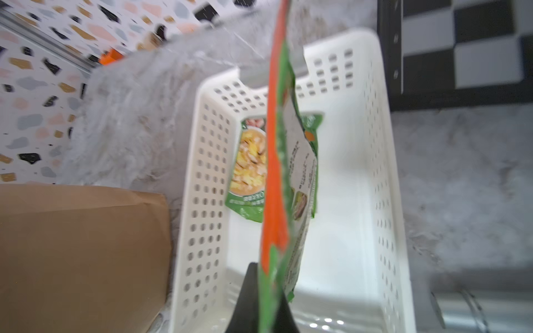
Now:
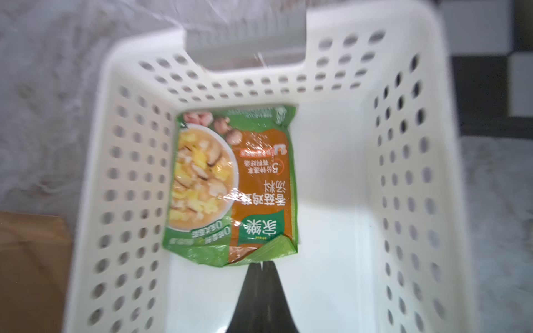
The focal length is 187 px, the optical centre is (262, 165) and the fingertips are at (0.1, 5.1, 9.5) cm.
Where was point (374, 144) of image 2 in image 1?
[366, 121]
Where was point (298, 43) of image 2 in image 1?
[301, 65]
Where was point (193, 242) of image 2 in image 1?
[244, 203]
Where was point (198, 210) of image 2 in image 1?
[249, 183]
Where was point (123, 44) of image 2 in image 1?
[207, 80]
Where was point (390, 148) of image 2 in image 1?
[371, 121]
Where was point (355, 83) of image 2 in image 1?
[348, 83]
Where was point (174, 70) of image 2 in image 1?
[232, 91]
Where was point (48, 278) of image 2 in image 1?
[158, 226]
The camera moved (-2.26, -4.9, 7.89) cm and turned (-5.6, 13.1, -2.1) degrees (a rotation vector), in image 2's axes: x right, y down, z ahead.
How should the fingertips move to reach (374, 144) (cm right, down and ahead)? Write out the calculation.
Match in image 1: (366, 121)
Lens distortion: small
Corrected for the turn = (366, 121) rotated by (5.6, -13.1, 2.1) degrees = (319, 109)
Shift in x = 319 - 374 = -55 px
Pixels from centre = 319 - 262 = 57 px
Depth = (focal length × move right - pixels from centre × move ahead) / shift = (187 × (-2.26) - 57 × 7.89) / (-55) = (-422.62 - 449.73) / (-55) = -872.35 / (-55) = 15.9 cm
Right of the camera = (x - centre x) × depth / focal length = (374 - 262) × 15.9 / 187 = 9.5 cm
Down from the camera = (y - centre y) × depth / focal length = (144 - 165) × 15.9 / 187 = -1.8 cm
From the fingertips = (right, down, depth) - fingertips = (9.5, -1.8, 15.9) - (0.1, 5.1, 9.5) = (9.4, -6.9, 6.4) cm
Between the fingers? no
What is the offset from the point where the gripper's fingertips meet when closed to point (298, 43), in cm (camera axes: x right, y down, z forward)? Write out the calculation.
Match in image 1: (301, 65)
Lens distortion: small
Corrected for the turn = (301, 65) rotated by (5.6, -13.1, 2.1) degrees = (263, 44)
Shift in x = 263 - 298 = -35 px
Pixels from centre = 263 - 262 = 1 px
Depth = (focal length × move right - pixels from centre × move ahead) / shift = (187 × (-2.26) - 1 × 7.89) / (-35) = (-422.62 - 7.89) / (-35) = -430.51 / (-35) = 12.3 cm
Right of the camera ≈ 2.3 cm
Down from the camera ≈ -7.5 cm
From the fingertips = (right, down, depth) - fingertips = (2.3, -7.5, 12.3) - (0.1, 5.1, 9.5) = (2.2, -12.6, 2.8) cm
Between the fingers? no
